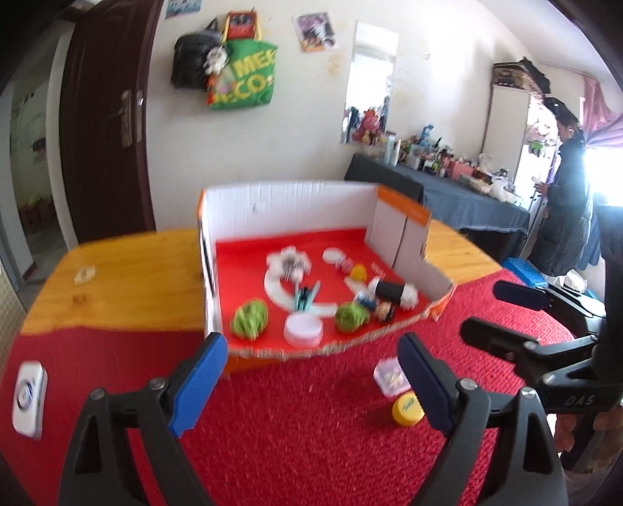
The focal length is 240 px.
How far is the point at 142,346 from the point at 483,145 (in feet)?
7.75

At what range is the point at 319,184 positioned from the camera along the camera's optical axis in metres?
0.35

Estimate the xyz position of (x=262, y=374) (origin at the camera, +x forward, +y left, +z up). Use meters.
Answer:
(0.203, 0.046, -0.096)

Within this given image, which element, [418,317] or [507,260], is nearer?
[418,317]

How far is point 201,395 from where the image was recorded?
7.8 cm

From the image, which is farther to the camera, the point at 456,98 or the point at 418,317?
the point at 456,98

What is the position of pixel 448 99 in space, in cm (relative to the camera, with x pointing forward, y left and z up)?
(119.5, -99.7, 124.7)

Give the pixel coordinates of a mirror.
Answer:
[370,83]

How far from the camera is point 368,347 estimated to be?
242mm

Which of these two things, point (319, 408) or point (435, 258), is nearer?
point (319, 408)

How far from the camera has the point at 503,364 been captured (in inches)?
8.51

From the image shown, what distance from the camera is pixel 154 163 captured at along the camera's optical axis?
1049mm

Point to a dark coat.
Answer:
[564,202]

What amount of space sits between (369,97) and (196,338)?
60.04 inches

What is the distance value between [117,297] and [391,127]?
1.61 metres

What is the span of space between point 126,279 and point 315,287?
0.954ft

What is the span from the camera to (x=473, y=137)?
55.24 inches

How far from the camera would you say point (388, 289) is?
0.937 ft

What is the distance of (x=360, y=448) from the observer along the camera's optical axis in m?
0.15
